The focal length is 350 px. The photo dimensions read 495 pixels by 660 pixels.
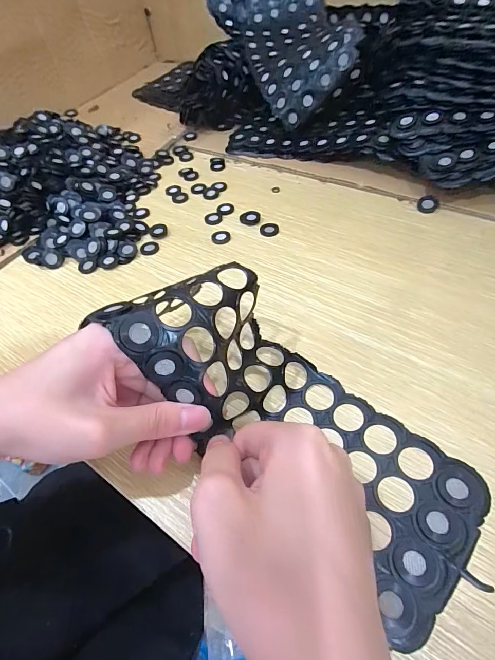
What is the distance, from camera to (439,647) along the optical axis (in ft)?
0.488

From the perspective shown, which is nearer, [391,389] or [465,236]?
[391,389]

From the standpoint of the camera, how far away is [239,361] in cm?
21.8

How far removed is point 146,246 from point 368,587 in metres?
0.324

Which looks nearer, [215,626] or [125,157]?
[215,626]

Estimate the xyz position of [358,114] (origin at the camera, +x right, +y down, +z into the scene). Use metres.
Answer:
(0.122, -0.236, 0.403)

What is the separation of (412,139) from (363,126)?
0.201 feet

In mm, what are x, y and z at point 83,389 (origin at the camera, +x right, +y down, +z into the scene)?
(-82, 30, 172)

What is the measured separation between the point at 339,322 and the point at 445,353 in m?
0.076

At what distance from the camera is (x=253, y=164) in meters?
0.444

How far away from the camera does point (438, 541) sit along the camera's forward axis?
172mm

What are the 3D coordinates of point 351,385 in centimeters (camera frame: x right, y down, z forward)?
(7.0, 3.8, 23.5)

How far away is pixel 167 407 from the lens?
0.190 metres

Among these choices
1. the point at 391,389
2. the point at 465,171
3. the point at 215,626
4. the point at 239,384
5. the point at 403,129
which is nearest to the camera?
the point at 215,626

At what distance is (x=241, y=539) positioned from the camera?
0.392 feet

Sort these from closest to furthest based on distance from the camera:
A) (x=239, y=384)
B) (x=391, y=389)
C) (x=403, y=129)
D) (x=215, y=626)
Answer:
(x=215, y=626), (x=239, y=384), (x=391, y=389), (x=403, y=129)

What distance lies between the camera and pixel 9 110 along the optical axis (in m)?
0.518

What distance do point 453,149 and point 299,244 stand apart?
0.550 ft

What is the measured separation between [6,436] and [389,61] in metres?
0.474

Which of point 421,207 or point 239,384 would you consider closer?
point 239,384

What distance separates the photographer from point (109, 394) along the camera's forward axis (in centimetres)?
18.1

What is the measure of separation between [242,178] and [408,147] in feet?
0.587

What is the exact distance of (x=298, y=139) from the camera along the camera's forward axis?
0.428 m
